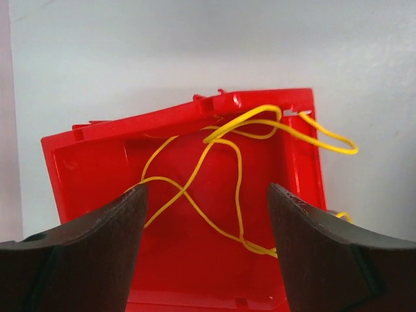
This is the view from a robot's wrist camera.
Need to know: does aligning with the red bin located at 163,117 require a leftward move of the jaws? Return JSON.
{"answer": true}

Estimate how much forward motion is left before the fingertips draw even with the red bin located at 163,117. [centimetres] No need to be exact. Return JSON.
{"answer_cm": 3}

